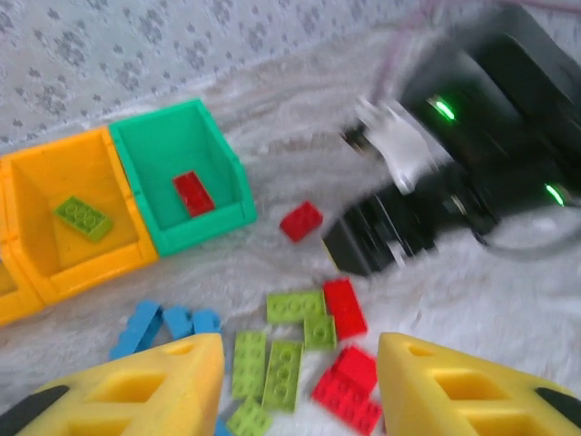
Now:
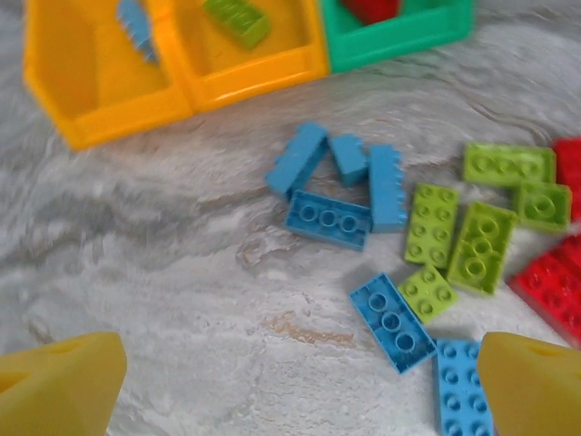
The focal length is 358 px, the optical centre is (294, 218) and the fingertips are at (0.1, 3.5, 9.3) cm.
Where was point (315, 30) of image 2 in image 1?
[140, 231]
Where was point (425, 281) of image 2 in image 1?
[246, 412]
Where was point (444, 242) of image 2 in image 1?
[259, 375]
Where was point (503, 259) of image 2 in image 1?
[299, 380]
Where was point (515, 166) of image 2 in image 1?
[300, 306]
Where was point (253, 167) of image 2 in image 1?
[103, 343]
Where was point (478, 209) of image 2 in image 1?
[279, 344]
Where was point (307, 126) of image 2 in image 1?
[145, 301]
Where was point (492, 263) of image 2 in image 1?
[292, 385]
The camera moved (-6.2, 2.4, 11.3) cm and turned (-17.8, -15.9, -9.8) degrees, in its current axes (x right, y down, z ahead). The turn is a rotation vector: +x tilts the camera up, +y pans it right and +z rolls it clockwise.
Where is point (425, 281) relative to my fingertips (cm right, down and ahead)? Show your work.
Match in image 1: (246, 412)
Lens distortion: small
Corrected for the turn = (246, 412) rotated by (17.8, 15.9, 9.8) degrees = (326, 283)
Parallax in x = 326 - 425 = -99 px
Pixels from centre = 326 - 294 = 32 px
Depth = (focal length * move right - pixels from centre * move ahead) / parallax = (358 * (-6.2) - 32 * 11.3) / (-99) = (-2219.6 - 361.6) / (-99) = -2581.2 / (-99) = 26.1 cm
Right of the camera = (x - centre x) * depth / focal length = (425 - 294) * 26.1 / 358 = 9.6 cm
Down from the camera = (y - centre y) * depth / focal length = (281 - 218) * 26.1 / 358 = 4.6 cm
Offset = (right, down, depth) - fingertips = (9.6, 4.6, 26.1) - (0.1, 3.5, 9.3) = (9.5, 1.1, 16.8) cm
Would closing now pinch that exact spot? no
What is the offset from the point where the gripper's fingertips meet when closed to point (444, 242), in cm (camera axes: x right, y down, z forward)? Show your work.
Match in image 1: (259, 375)
Lens distortion: small
Corrected for the turn = (259, 375) rotated by (17.8, 15.9, 9.8) degrees = (343, 256)
Parallax in x = 343 - 444 = -101 px
Pixels from centre = 343 - 294 = 49 px
Depth = (focal length * move right - pixels from centre * move ahead) / parallax = (358 * (-6.2) - 49 * 11.3) / (-101) = (-2219.6 - 553.7) / (-101) = -2773.3 / (-101) = 27.5 cm
Right of the camera = (x - centre x) * depth / focal length = (444 - 294) * 27.5 / 358 = 11.5 cm
Down from the camera = (y - centre y) * depth / focal length = (242 - 218) * 27.5 / 358 = 1.8 cm
Offset = (right, down, depth) - fingertips = (11.5, 1.8, 27.5) - (0.1, 3.5, 9.3) = (11.4, -1.7, 18.2) cm
Would closing now pinch that exact spot? no
